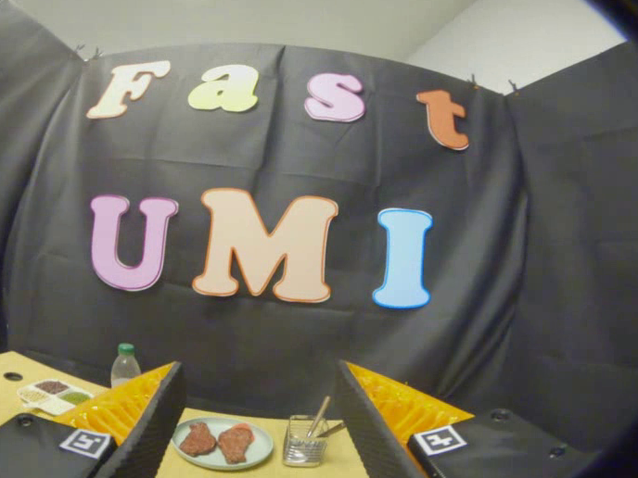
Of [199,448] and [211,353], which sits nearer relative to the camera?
[199,448]

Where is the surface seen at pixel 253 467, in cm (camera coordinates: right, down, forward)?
(-9.5, 47.8, 39.3)

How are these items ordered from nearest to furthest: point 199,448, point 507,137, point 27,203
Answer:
1. point 199,448
2. point 27,203
3. point 507,137

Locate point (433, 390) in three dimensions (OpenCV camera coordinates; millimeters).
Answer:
(376, 523, 785)

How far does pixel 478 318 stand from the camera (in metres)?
0.820

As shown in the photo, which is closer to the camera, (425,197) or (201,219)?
(201,219)

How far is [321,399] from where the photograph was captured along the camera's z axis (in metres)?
0.730

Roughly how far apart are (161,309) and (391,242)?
65.0cm

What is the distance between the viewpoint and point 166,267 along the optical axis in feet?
2.365

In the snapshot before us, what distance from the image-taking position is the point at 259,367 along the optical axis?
2.361 ft

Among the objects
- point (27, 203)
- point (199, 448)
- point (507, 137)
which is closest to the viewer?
point (199, 448)

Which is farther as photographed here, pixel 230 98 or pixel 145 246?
pixel 230 98

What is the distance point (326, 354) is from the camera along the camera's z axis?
2.456 feet

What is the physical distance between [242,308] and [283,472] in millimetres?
472

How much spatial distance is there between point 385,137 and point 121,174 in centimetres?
79.8

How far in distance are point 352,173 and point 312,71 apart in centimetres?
45.1

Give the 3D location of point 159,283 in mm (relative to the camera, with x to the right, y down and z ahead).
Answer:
(-416, 132, 711)

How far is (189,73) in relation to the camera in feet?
2.725

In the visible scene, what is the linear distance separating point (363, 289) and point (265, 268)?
262mm

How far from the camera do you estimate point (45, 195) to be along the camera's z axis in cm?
68.6

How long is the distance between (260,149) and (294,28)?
161.8 cm

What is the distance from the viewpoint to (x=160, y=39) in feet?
4.826

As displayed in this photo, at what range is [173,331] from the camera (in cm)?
69.7
